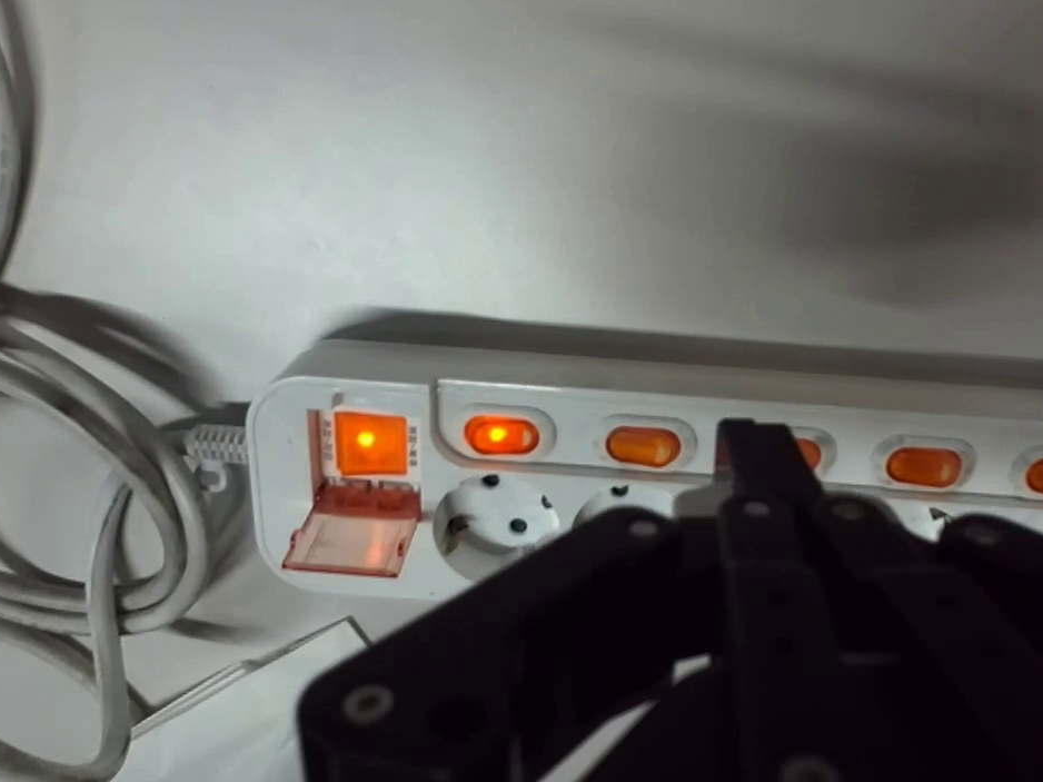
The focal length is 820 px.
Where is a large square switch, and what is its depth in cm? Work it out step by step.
Pixel: (373, 444)
Edges: (334, 444), (409, 444)
Size in the image = 409 - 334 = 75 px
Physical size ≈ 2.3 cm
Distance from the camera = focal length · physical size / size in the image = 820 · 2.3 / 75 = 25.1 cm
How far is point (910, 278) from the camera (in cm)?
26.0
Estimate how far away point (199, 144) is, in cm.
24.7
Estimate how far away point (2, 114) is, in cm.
23.7
